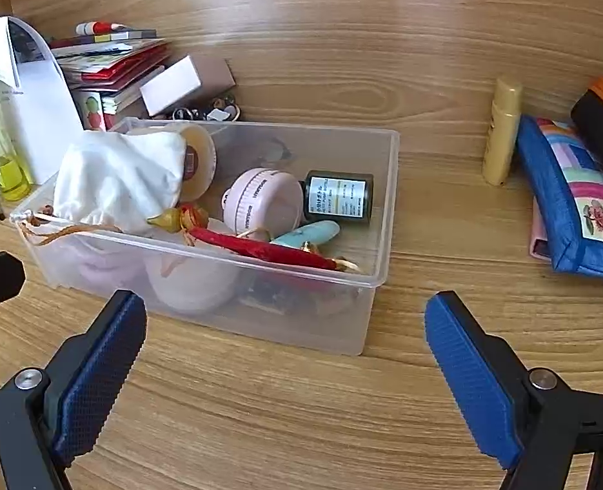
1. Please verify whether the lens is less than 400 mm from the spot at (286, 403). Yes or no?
Yes.
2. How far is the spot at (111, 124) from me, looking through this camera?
Approx. 353 mm.
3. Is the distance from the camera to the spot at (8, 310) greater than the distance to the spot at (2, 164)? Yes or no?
No.
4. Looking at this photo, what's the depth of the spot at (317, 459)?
Approx. 187 mm.
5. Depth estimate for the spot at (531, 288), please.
Approx. 259 mm.
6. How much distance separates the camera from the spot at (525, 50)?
Approx. 306 mm.
